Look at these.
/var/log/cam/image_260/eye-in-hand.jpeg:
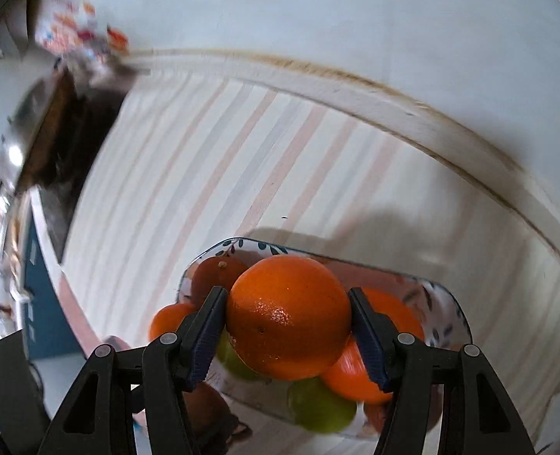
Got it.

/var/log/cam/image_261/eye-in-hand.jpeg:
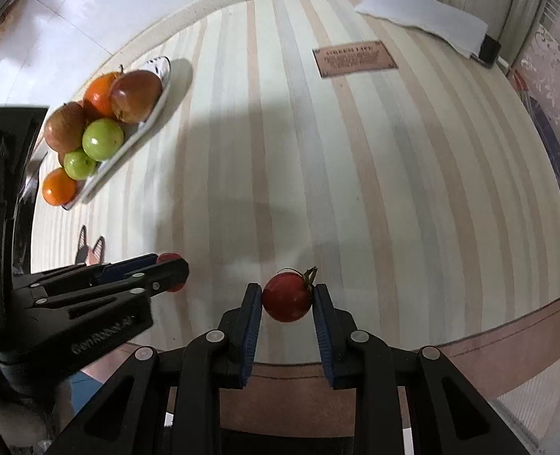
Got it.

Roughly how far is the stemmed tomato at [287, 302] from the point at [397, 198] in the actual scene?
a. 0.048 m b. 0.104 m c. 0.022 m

b.

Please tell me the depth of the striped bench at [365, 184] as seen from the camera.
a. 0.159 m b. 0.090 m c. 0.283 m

a.

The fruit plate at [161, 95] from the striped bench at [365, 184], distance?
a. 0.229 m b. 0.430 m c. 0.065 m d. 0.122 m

a.

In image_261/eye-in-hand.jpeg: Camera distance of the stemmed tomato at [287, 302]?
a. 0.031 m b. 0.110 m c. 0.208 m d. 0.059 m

b.

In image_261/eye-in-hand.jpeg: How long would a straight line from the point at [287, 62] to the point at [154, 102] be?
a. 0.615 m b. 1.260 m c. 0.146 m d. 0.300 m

c.

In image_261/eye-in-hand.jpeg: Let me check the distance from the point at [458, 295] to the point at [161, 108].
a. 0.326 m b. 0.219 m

a.

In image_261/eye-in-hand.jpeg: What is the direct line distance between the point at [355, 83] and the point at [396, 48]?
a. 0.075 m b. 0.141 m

a.

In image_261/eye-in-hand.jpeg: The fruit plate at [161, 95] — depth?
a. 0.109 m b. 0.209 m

b.

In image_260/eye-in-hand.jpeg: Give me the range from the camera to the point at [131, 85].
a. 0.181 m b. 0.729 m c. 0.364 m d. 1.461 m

c.

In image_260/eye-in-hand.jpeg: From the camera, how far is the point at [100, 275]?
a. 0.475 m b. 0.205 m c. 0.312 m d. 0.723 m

c.

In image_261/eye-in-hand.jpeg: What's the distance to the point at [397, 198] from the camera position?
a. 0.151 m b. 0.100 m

a.

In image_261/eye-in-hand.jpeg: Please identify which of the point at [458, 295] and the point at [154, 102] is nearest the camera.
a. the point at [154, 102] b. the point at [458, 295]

b.

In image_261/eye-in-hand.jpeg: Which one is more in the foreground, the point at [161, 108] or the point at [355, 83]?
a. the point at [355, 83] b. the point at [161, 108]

a.

